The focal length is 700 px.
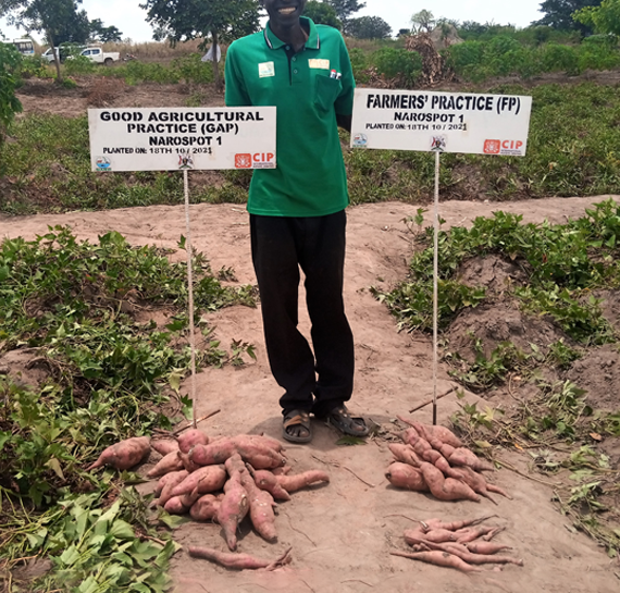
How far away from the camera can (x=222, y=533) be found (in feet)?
9.29

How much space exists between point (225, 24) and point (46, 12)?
1067 cm

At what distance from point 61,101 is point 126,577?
1447cm

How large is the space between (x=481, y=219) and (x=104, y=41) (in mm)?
37023

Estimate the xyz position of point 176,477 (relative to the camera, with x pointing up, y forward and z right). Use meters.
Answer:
(-0.78, 3.05, -0.58)

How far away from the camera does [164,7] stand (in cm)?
1766

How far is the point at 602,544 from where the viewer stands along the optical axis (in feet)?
9.83

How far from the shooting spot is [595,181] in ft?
30.9

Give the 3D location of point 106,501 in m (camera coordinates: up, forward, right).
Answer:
(-0.89, 3.07, -0.89)

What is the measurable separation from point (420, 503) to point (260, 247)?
1388mm

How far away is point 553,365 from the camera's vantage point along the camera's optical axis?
4575mm

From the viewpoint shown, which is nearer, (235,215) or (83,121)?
(235,215)

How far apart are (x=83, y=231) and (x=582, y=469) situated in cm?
538

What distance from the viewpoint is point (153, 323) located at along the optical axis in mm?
4961

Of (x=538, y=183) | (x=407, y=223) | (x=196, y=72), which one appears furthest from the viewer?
(x=196, y=72)

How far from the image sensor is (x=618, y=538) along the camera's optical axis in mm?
3019

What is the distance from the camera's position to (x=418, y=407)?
3.94 metres

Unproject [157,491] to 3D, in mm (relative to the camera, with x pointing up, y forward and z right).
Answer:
(-851, 3070, -668)

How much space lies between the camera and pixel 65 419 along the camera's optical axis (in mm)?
3500

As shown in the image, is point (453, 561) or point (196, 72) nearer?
point (453, 561)

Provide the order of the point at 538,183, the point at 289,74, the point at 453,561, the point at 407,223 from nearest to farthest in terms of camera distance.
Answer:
the point at 453,561 < the point at 289,74 < the point at 407,223 < the point at 538,183

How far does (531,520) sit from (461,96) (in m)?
2.07

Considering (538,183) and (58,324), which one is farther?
(538,183)
